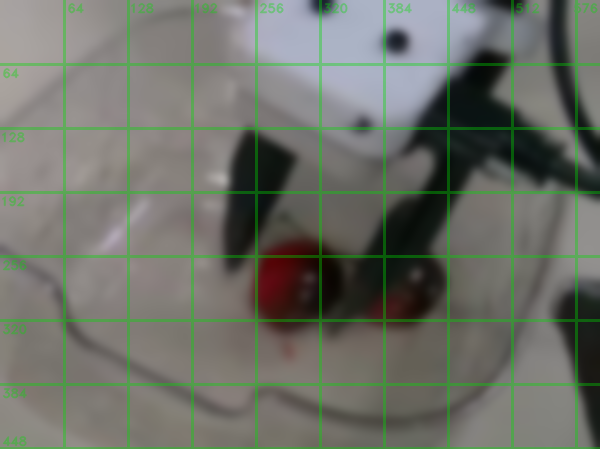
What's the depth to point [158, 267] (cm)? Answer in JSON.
{"answer_cm": 31.8}

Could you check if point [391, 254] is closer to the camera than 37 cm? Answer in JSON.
{"answer": true}

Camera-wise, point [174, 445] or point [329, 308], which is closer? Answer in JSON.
{"answer": "point [174, 445]"}

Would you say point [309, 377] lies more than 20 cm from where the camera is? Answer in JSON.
{"answer": true}

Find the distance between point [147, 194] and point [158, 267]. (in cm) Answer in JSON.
{"answer_cm": 3.8}

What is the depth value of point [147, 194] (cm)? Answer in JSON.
{"answer_cm": 34.3}

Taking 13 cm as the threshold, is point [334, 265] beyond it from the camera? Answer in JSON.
{"answer": true}

